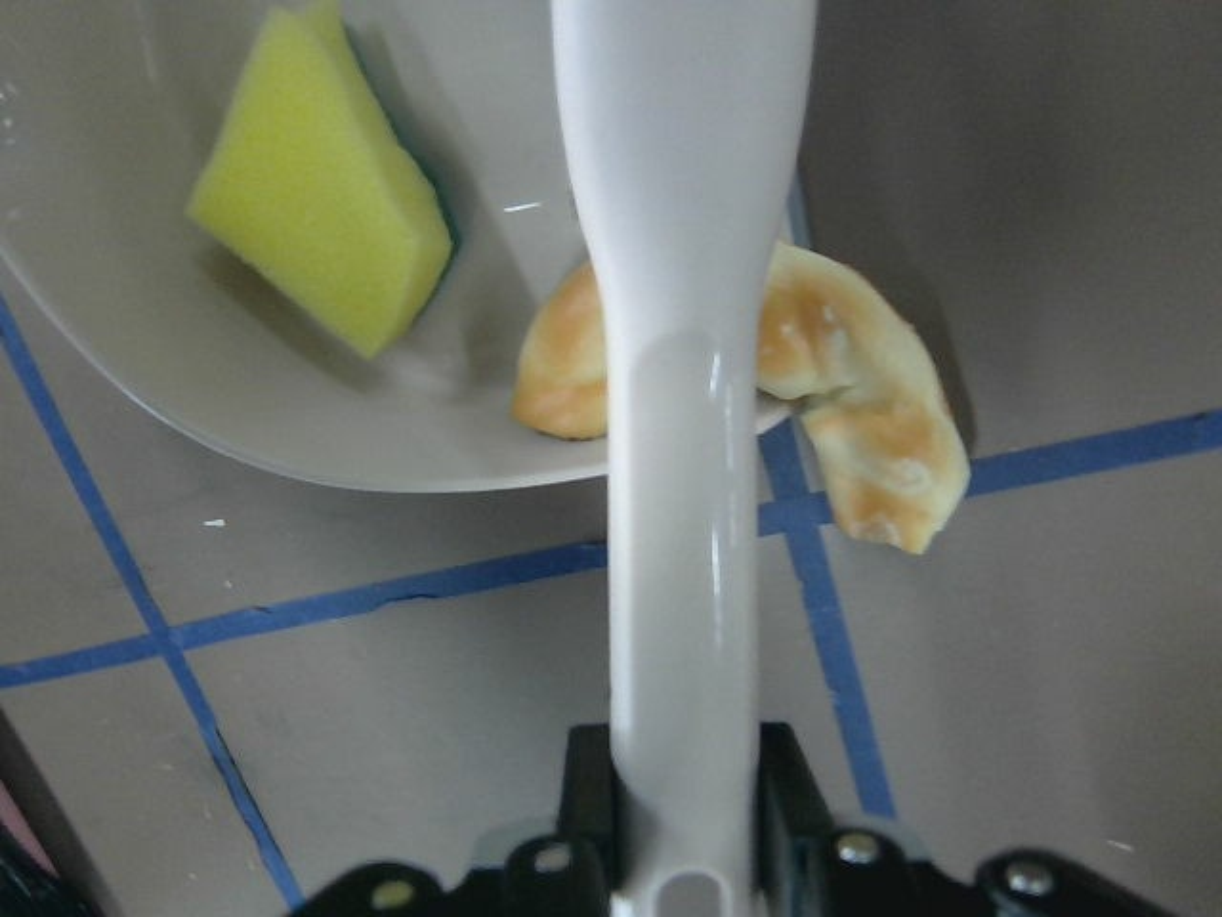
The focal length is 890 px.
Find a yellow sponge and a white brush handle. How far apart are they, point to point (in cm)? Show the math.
Yellow sponge: pixel (312, 190), depth ≈ 22.3 cm
White brush handle: pixel (680, 90), depth ≈ 11.3 cm
Difference in the image plane ≈ 8.7 cm
Depth difference = 22.3 − 11.3 = 11.0 cm
Straight-line distance = √(difference in the image plane² + depth difference²) = √(8.7² + 11.0²) = 14.0 cm
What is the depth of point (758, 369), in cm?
19.9
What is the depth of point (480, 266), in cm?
24.2
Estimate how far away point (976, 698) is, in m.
0.25
